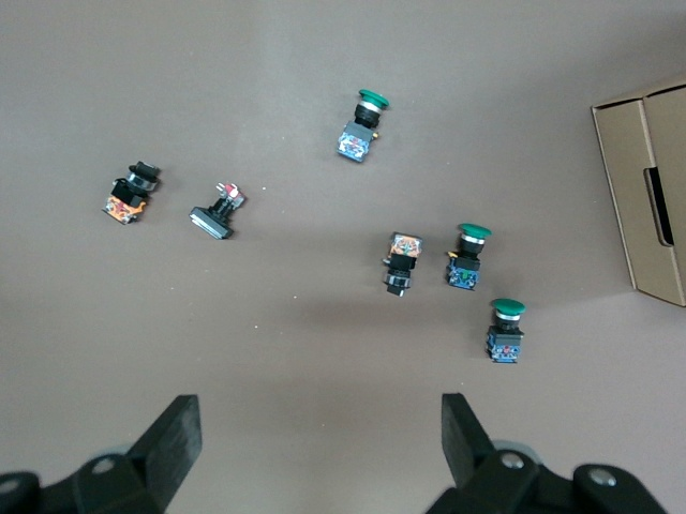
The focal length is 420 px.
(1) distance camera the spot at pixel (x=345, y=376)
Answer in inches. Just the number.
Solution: 22.4
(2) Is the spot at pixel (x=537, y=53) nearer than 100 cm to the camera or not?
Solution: Yes
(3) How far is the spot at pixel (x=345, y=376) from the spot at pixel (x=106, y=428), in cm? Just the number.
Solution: 35.5
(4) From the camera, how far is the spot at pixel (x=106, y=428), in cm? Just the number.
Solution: 59.1
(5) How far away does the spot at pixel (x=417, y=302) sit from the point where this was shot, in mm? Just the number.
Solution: 545
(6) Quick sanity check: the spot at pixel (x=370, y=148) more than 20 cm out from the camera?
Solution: Yes
